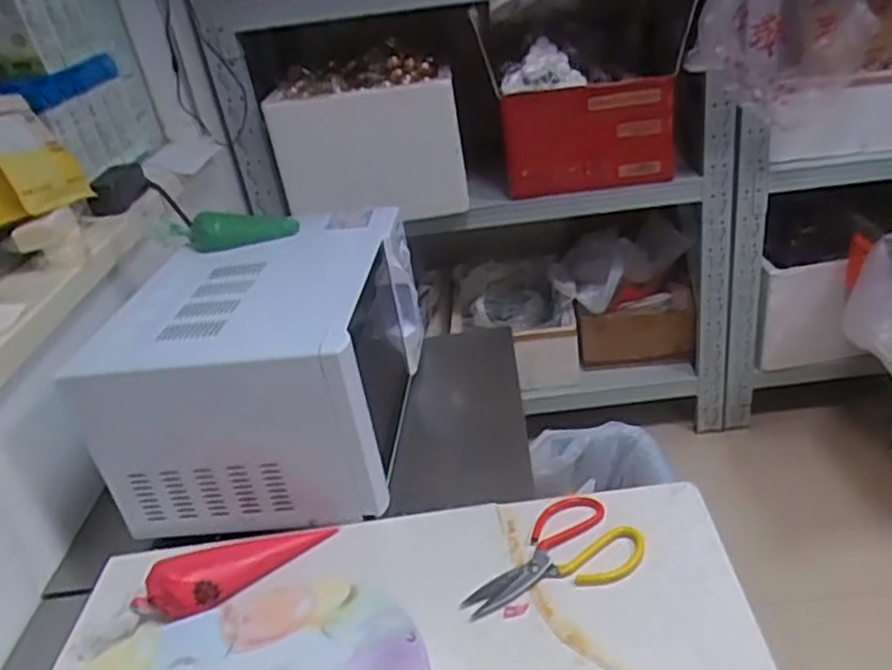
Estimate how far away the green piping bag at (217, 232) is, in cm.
103.4
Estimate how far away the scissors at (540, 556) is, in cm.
81.4
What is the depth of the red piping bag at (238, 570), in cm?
82.4
